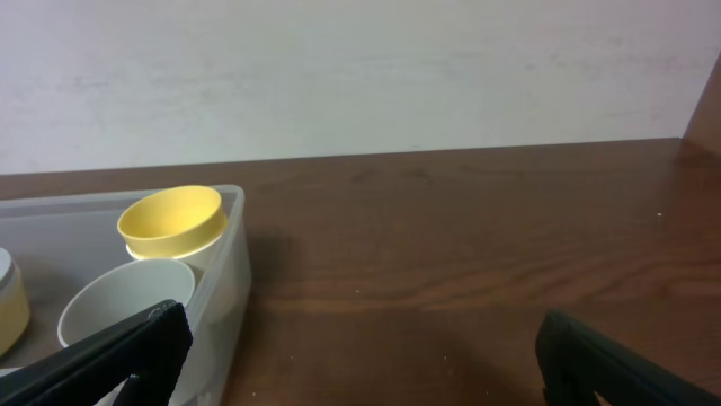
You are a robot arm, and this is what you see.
What forward distance along the gripper's pointing direction separates the fingertips from the white cup @ (113, 299)? 12.2 cm.
sideways offset the white cup @ (113, 299) vs gripper Left by 16.6 cm.
